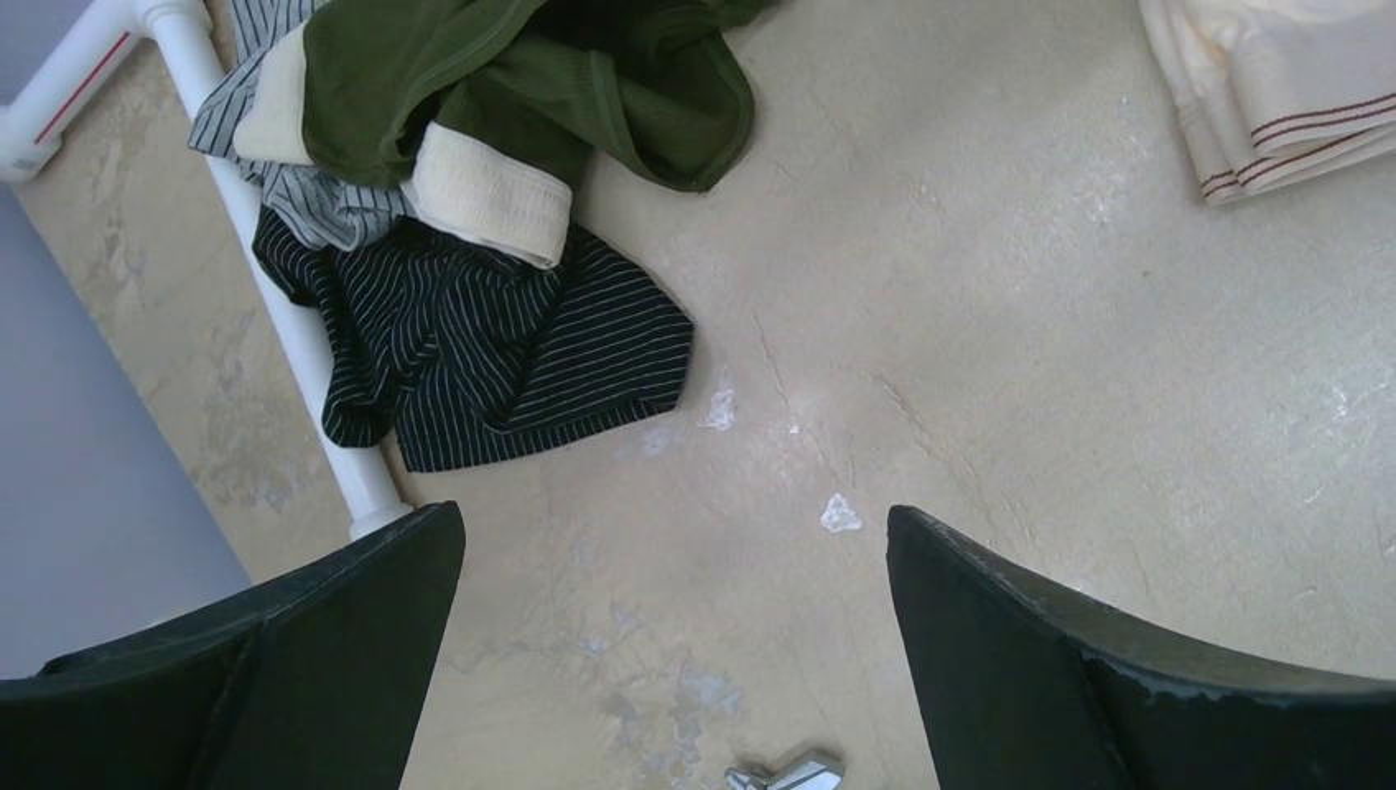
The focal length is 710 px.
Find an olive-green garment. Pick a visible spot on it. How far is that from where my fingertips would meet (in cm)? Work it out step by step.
Where the fingertips would meet: at (672, 516), depth: about 14.8 cm
Olive-green garment: at (560, 78), depth: about 26.7 cm
Forward = object depth - fingertip depth = 26.7 - 14.8 = 11.9 cm
Right of the fingertips: about -4.8 cm
Down from the fingertips: about -14.5 cm
Straight-line distance = sqrt(forward^2 + right^2 + down^2) = sqrt(11.9^2 + (-4.8)^2 + (-14.5)^2) = 19.4 cm
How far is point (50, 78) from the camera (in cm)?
43.1
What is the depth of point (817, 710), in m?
0.321
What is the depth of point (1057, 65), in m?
0.261
